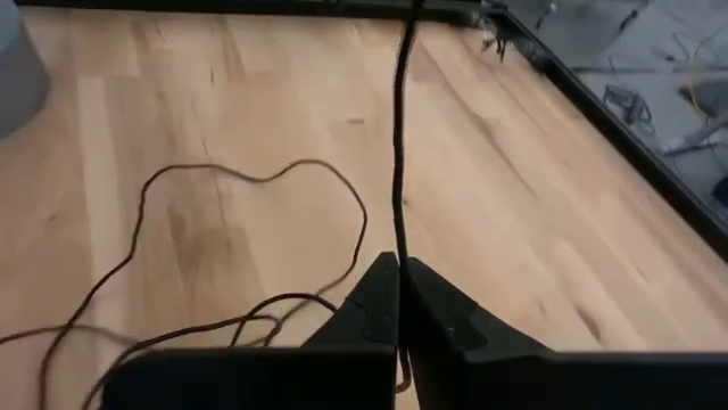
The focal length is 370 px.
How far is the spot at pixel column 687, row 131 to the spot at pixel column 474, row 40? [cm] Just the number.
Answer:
266.9
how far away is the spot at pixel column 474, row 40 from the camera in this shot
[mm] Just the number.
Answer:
510
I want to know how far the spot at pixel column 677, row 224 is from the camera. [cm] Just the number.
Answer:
39.4
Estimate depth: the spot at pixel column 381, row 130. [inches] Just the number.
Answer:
13.7
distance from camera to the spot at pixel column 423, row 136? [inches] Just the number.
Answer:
14.2
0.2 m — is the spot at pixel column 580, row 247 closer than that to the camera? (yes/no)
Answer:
no
